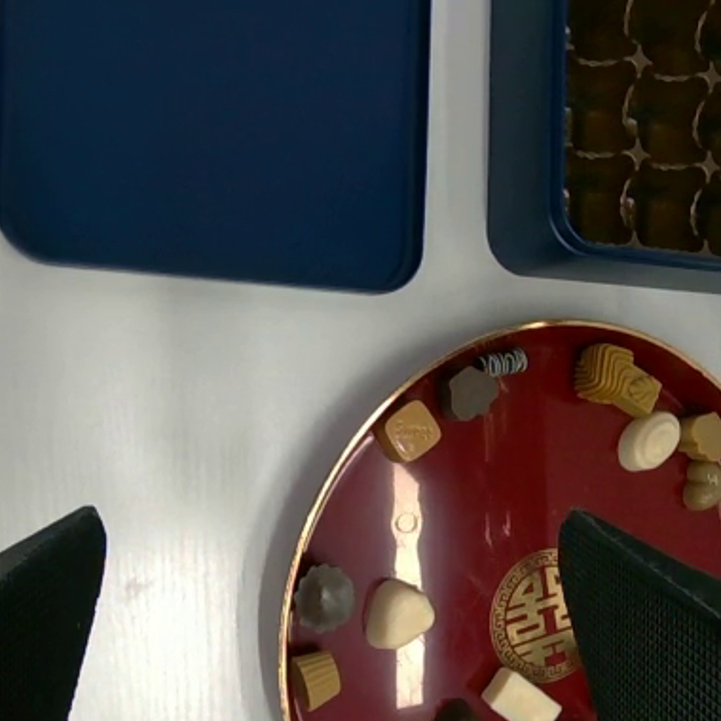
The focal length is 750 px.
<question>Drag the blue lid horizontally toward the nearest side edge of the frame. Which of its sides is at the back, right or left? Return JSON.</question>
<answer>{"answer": "right"}</answer>
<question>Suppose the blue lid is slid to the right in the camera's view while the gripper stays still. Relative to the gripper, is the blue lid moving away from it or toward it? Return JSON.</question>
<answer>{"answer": "toward it"}</answer>
